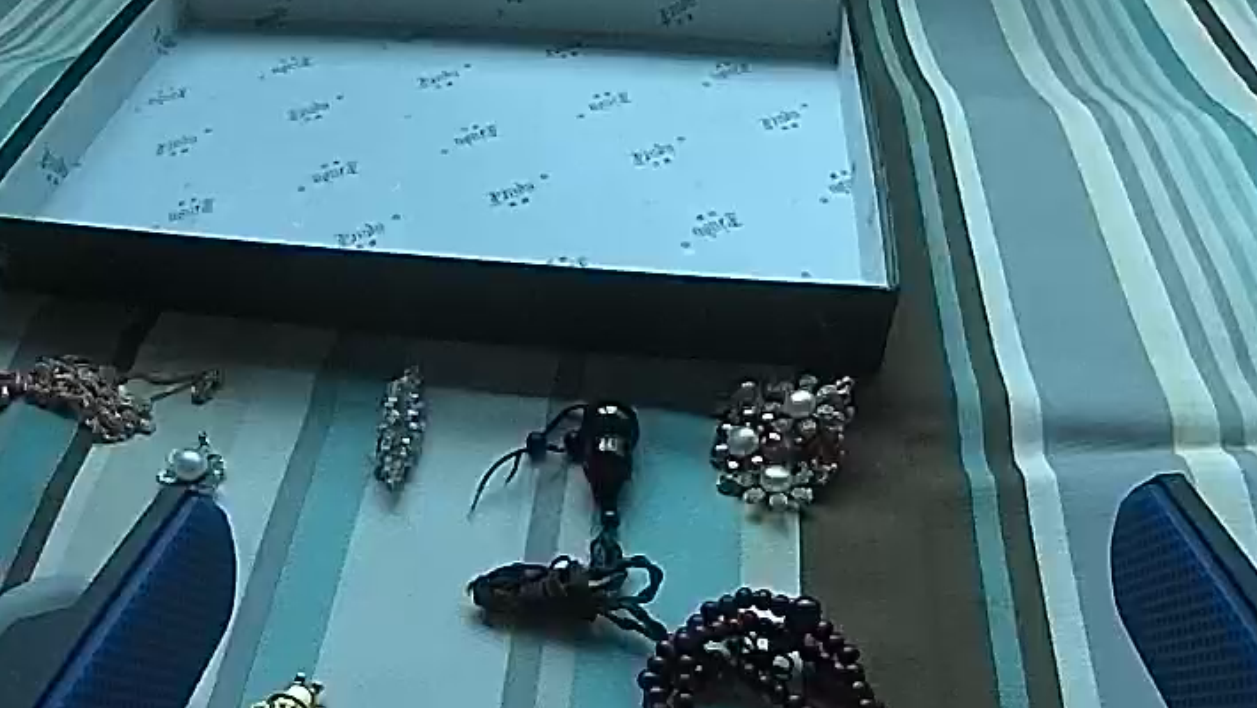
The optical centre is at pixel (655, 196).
Question: Taking the camera as the origin, where is the pearl brooch? Express it as x, y, z in centimetres along x right, y down, z forward.
Answer: 3.3, 6.5, 31.1

Question: Write the position of the black tassel pendant relative to the camera as x, y, z, in centimetres, using the axes x right, y down, z forward.
Answer: -2.2, 9.0, 29.7

